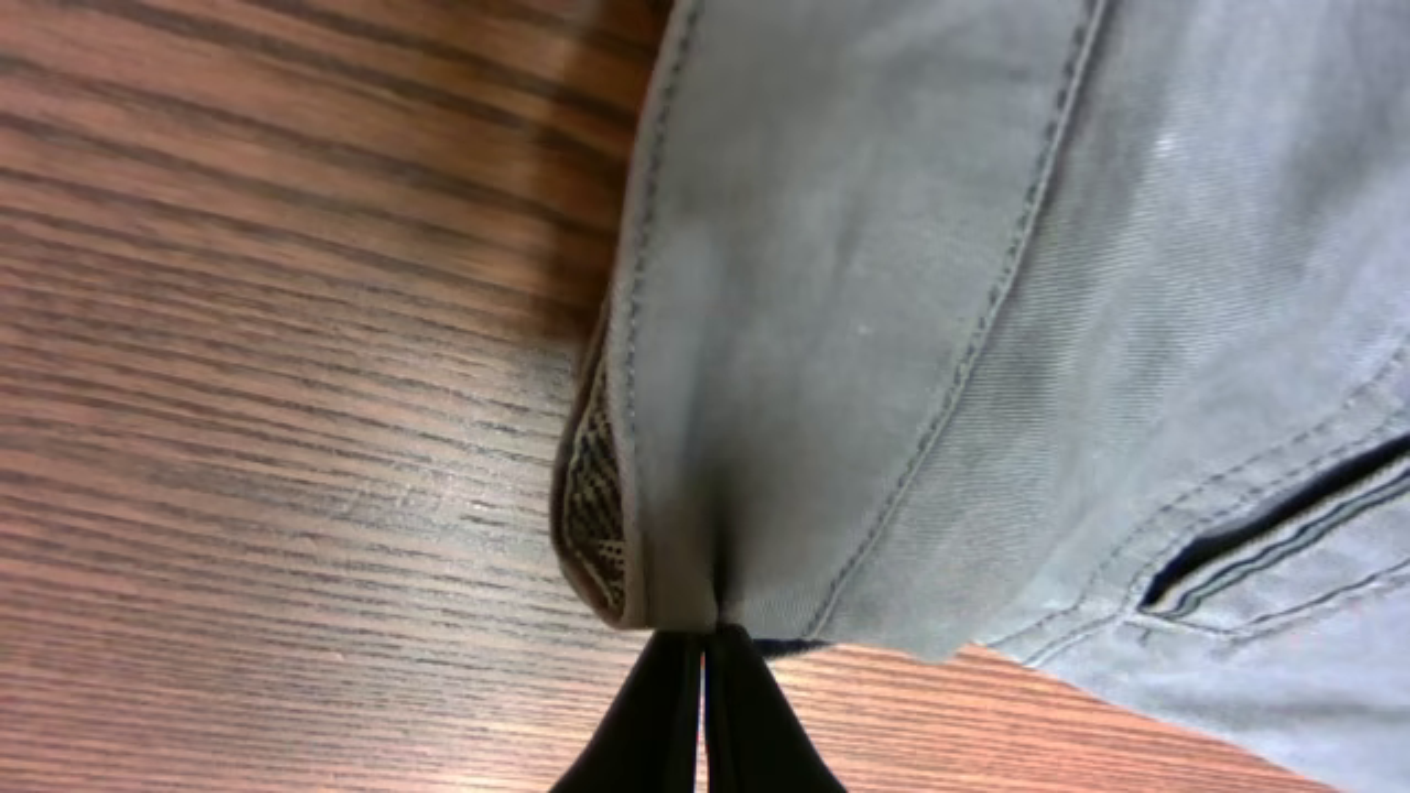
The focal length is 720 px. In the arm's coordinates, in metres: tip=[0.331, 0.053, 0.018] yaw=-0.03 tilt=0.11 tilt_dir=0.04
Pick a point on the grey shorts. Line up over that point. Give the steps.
Grey shorts: pixel (926, 331)
Spot straight below the gripper: (689, 574)
Error right in the image ≈ 0.037 m
Error up in the image ≈ 0.034 m
Image right, in the arm's axes = (cos(yaw), sin(yaw)) = (cos(-0.03), sin(-0.03)) = (1.000, -0.030)
Image up, in the arm's axes = (-sin(yaw), cos(yaw)) = (0.030, 1.000)
Move = error right × image right + error up × image up = 0.037 × (1.000, -0.030) + 0.034 × (0.030, 1.000) = (0.038, 0.033) m
Goal = tip + move = (0.331, 0.053) + (0.038, 0.033) = (0.369, 0.086) m
Length of the move = √(0.038² + 0.033²) = 0.050 m
Lined up already (within 0.02 m)? 0.050 ≥ 0.02, so no
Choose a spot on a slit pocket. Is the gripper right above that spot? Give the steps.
Slit pocket: pixel (1278, 529)
Spot straight below the gripper: (689, 574)
Error right in the image ≈ 0.115 m
Error up in the image ≈ -0.010 m (measured in the arm's xy plane; from this camera angle, the point appears above the landing spot)
Image right, in the arm's axes = (cos(yaw), sin(yaw)) = (cos(-0.03), sin(-0.03)) = (1.000, -0.030)
Image up, in the arm's axes = (-sin(yaw), cos(yaw)) = (0.030, 1.000)
Move = error right × image right + error up × image up = 0.115 × (1.000, -0.030) + (-0.010) × (0.030, 1.000) = (0.115, -0.013) m
Goal = tip + move = (0.331, 0.053) + (0.115, -0.013) = (0.446, 0.040) m
Length of the move = √(0.115² + (-0.013)²) = 0.116 m
Lined up (within 0.02 m)? 0.116 ≥ 0.02, so no
